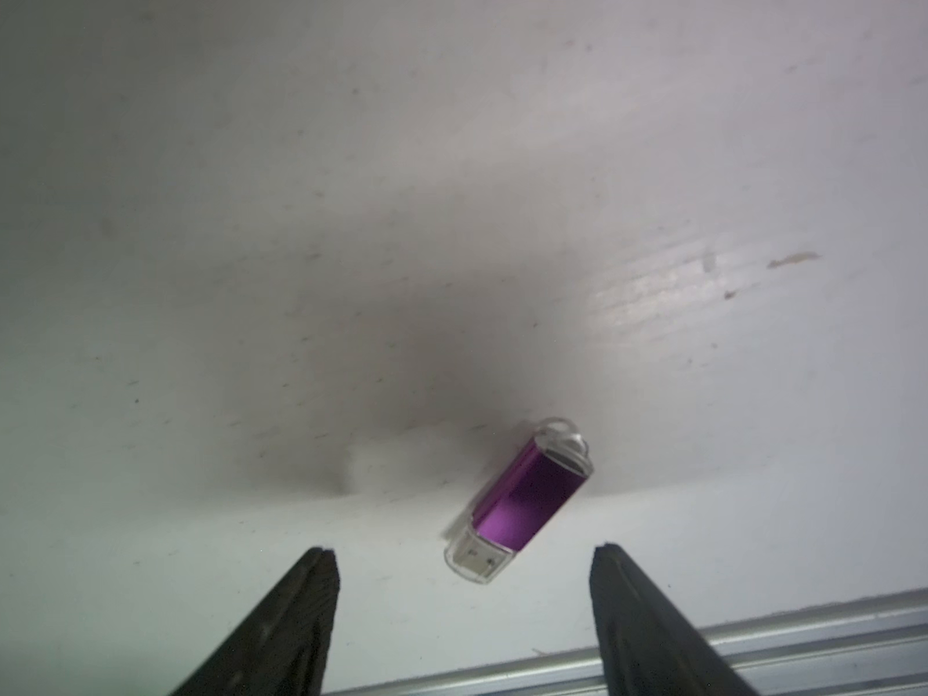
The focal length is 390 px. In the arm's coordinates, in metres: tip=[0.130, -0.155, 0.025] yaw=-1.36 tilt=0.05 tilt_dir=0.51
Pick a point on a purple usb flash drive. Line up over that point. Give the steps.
Purple usb flash drive: pixel (519, 500)
Spot straight below the gripper: (469, 510)
Error right in the image: about 0.013 m
Error up in the image: about 0.007 m
Image right, in the arm's axes = (cos(yaw), sin(yaw)) = (cos(-1.36), sin(-1.36)) = (0.209, -0.978)
Image up, in the arm's axes = (-sin(yaw), cos(yaw)) = (0.978, 0.209)
Move = error right * image right + error up * image up = 0.013 * (0.209, -0.978) + 0.007 * (0.978, 0.209) = (0.010, -0.011) m
Goal = tip + move = (0.130, -0.155) + (0.010, -0.011) = (0.140, -0.166) m
Distance to move = sqrt(0.010^2 + (-0.011)^2) = 0.015 m
Already lined up (within 0.02 m)? 0.015 < 0.02, so yes
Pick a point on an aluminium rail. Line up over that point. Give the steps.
Aluminium rail: pixel (821, 620)
Spot straight below the gripper: (469, 510)
Error right in the image: about 0.119 m
Error up in the image: about -0.048 m
Image right, in the arm's axes = (cos(yaw), sin(yaw)) = (cos(-1.36), sin(-1.36)) = (0.209, -0.978)
Image up, in the arm's axes = (-sin(yaw), cos(yaw)) = (0.978, 0.209)
Move = error right * image right + error up * image up = 0.119 * (0.209, -0.978) + (-0.048) * (0.978, 0.209) = (-0.022, -0.126) m
Goal = tip + move = (0.130, -0.155) + (-0.022, -0.126) = (0.108, -0.281) m
Distance to move = sqrt((-0.022)^2 + (-0.126)^2) = 0.128 m
Already lined up (within 0.02 m)? 0.128 >= 0.02, so no
